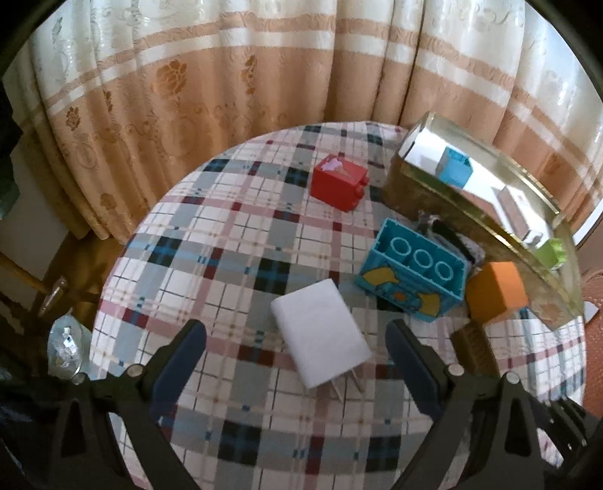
> Sorting by position in the frame with the lowest in the image listed first, which of the orange cube near column 490, row 307 or the red block near column 340, row 181 comes first?
a. the red block b. the orange cube
b
> Which side of the orange cube near column 490, row 307, left or right from the camera's view, can a gripper come in from sideways with no risk of bumping the red block near column 340, row 181?
a. left b. right
b
> Seen from the camera, does reaching the red block near column 340, row 181 from its right put the hand between the orange cube near column 490, row 307 and the red block near column 340, row 181?
a. yes b. no
a
